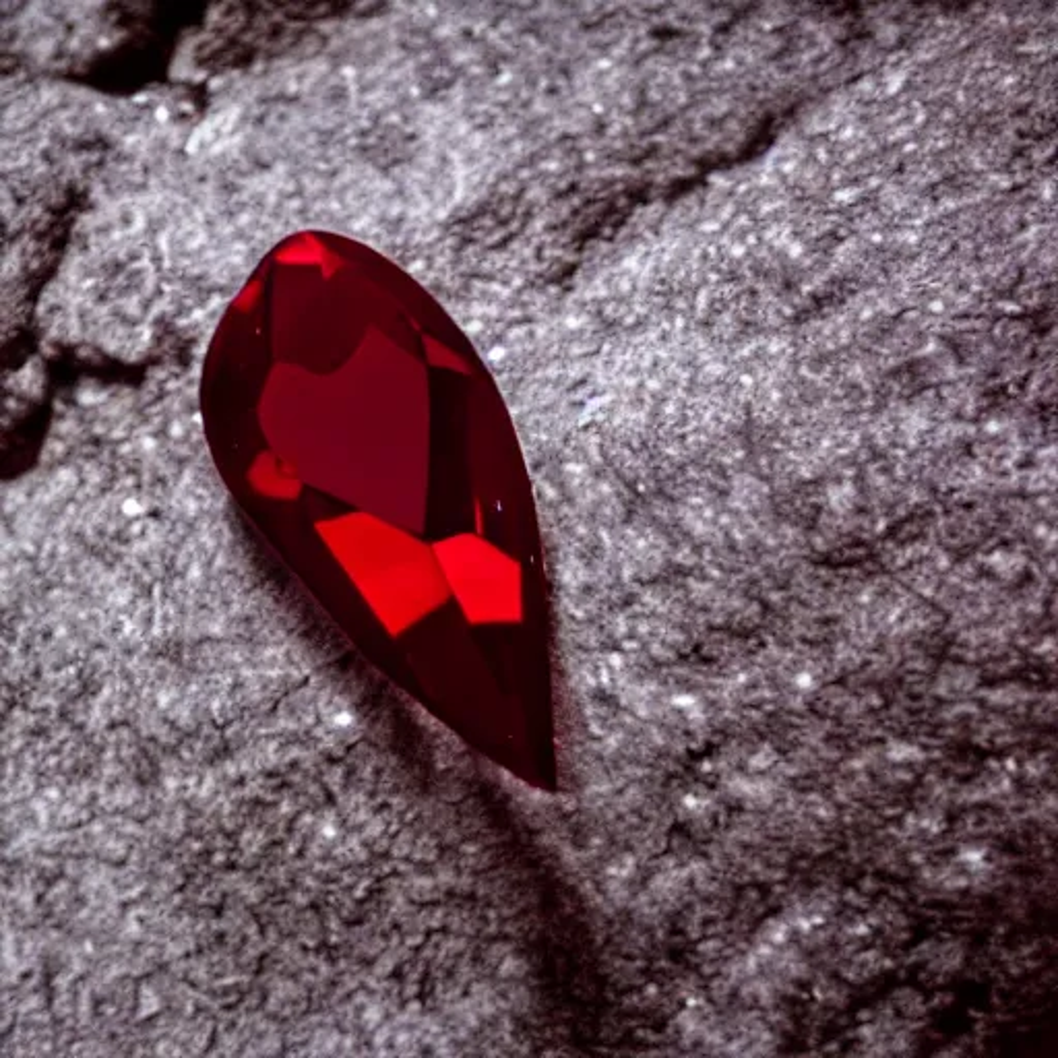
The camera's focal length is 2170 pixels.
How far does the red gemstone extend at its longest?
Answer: approximately 1.8 centimeters
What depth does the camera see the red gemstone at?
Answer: approximately 6.3 centimeters
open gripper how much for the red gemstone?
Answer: approximately 0.8 centimeters
